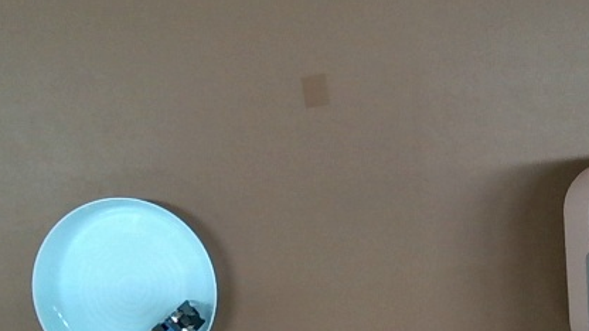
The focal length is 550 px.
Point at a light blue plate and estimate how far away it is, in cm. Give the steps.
Position in the image: (119, 260)
Endpoints: (33, 289), (215, 289)
Size in the image = 215 - 33 = 182 px
Actual size: about 18.5 cm
Distance = focal length * actual size / size in the image = 550 * 18.5 / 182 = 55.9 cm
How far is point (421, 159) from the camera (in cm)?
53.3
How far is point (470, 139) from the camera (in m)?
0.529
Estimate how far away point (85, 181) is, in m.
0.547
